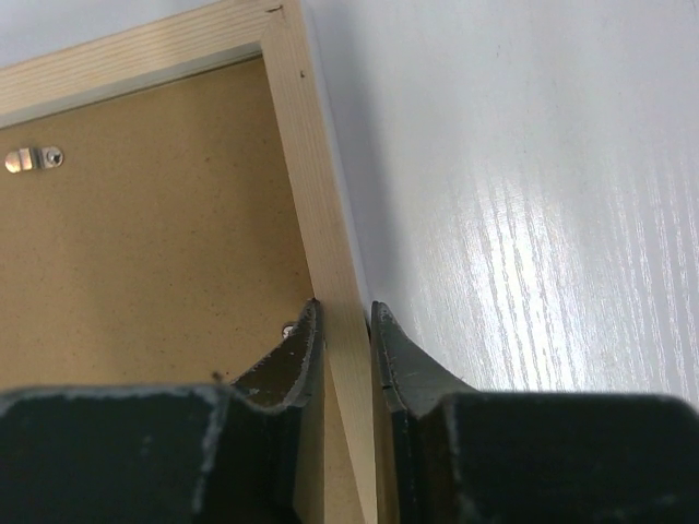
1. What depth would a depth sensor at the camera report for pixel <607, 37>?
A. 8.9 cm B. 14.7 cm
B.
2. Pixel <272, 355> or pixel <369, 504>: which one is nearer the camera?
A. pixel <272, 355> B. pixel <369, 504>
A.
3. depth of pixel <158, 483>
A. 4.5 cm B. 2.9 cm
B.
